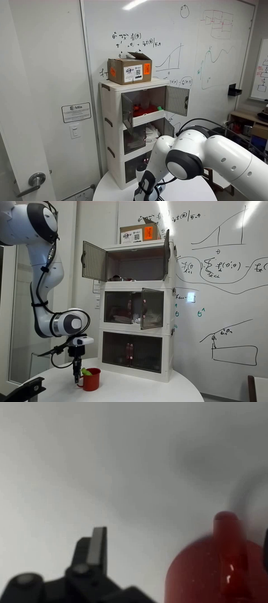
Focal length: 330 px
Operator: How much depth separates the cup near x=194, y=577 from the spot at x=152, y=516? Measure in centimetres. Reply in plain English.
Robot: The extra depth of the spot at x=152, y=516 over the cup near x=194, y=577 is 4 cm.
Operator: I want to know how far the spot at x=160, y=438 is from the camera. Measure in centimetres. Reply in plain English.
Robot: From the look of it, the spot at x=160, y=438 is 21 cm from the camera.
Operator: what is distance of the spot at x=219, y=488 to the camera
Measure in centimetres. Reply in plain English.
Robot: From where the picture was taken, the spot at x=219, y=488 is about 22 cm away.
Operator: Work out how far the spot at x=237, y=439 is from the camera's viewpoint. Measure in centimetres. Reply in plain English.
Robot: Relative to the camera, the spot at x=237, y=439 sits at a depth of 21 cm.
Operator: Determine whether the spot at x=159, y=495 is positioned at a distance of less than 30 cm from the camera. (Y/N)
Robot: Y.
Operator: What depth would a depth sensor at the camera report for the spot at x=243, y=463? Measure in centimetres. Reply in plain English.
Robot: The range from the camera to the spot at x=243, y=463 is 21 cm.
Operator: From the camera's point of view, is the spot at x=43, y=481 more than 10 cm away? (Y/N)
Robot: Y.
